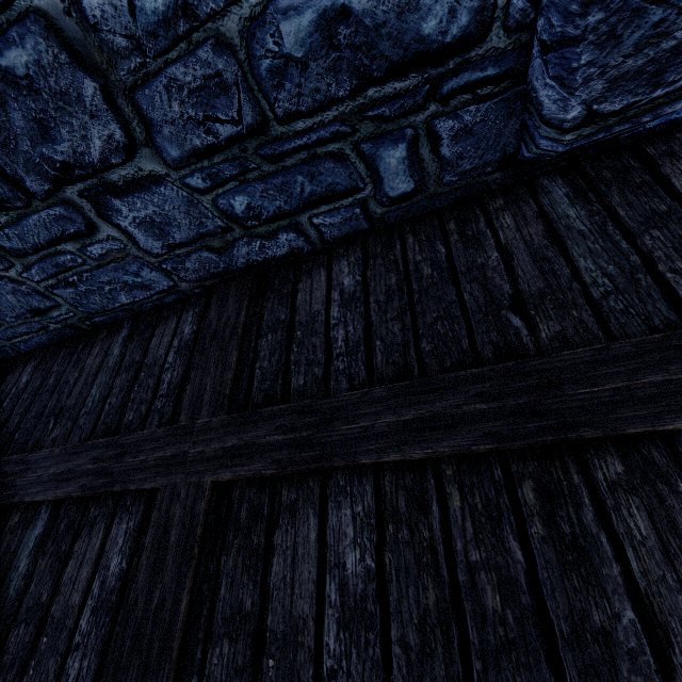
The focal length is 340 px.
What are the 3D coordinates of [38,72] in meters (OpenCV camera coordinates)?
(-1.26, -1.12, 1.42)

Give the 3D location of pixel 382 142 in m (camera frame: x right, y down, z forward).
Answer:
(0.20, -0.97, 1.66)

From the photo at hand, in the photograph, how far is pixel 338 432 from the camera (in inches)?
56.5

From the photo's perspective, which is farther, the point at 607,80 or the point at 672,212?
the point at 672,212

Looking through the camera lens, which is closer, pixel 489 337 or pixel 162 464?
pixel 489 337

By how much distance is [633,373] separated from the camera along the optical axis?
3.66 feet

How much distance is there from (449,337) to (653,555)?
91cm

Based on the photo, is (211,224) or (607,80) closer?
(607,80)

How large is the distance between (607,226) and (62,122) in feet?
8.19

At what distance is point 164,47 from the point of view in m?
1.36

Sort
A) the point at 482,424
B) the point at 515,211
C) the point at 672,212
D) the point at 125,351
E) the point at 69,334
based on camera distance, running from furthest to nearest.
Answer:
the point at 69,334 > the point at 125,351 > the point at 515,211 > the point at 672,212 > the point at 482,424

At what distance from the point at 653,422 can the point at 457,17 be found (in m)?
1.57

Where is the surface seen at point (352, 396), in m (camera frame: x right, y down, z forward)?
(0.05, 0.25, 1.50)

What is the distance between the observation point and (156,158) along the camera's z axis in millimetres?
1719

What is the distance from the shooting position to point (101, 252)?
2221mm

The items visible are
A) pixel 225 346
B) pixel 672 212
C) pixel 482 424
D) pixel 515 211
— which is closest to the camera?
pixel 482 424

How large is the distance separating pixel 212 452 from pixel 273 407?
0.37 m

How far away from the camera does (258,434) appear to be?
1.59 m

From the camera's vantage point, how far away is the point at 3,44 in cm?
135

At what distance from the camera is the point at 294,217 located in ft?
6.59

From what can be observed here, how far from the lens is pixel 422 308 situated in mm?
1633

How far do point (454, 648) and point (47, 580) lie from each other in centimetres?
194

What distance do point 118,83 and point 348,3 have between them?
3.31 feet
